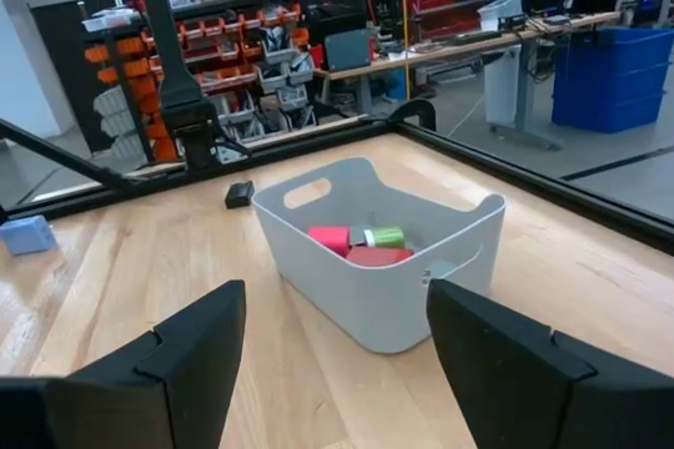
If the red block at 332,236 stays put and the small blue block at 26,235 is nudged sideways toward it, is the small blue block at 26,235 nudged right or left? Right
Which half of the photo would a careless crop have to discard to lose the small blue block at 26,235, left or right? Left
